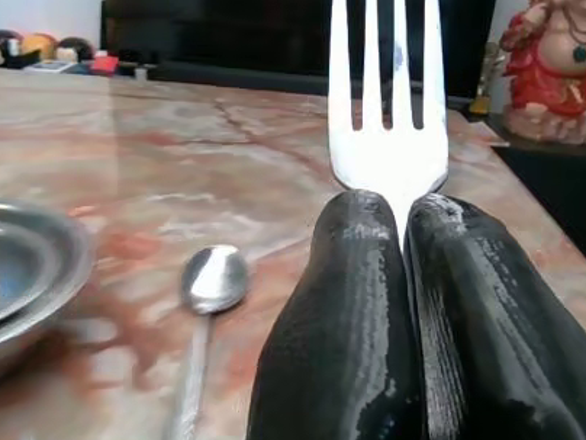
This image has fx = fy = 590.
Q1. So which is further, the fork at pixel (x=390, y=160) or pixel (x=63, y=395)? Reply in plain English.
A1. Comparing pixel (x=63, y=395) and the fork at pixel (x=390, y=160), the more distant object is pixel (x=63, y=395).

Q2. Can you tell how far pixel (x=60, y=95) is from the camera? Reply in plain English.
A2. The depth of pixel (x=60, y=95) is 32.2 inches.

Q3. Any idea how far the fork at pixel (x=390, y=160) is from pixel (x=145, y=166)? Reply in plain English.
A3. A string stretched from the fork at pixel (x=390, y=160) to pixel (x=145, y=166) would measure 18.6 inches.

Q4. am i right that pixel (x=39, y=121) is further from camera than pixel (x=575, y=80)
Yes or no?
A4. no

Q5. Need depth of pixel (x=385, y=137) from the camera. Reply in plain English.
A5. The scene depth at pixel (x=385, y=137) is 4.7 inches.

Q6. Checking: how far is pixel (x=470, y=241) from my camera right now? Reply in plain English.
A6. Relative to the camera, pixel (x=470, y=241) sits at a depth of 3.0 inches.

Q7. Tell me the distance from the viewpoint to pixel (x=145, y=166). Reply in plain English.
A7. Seen from the camera, pixel (x=145, y=166) lies at a depth of 22.0 inches.

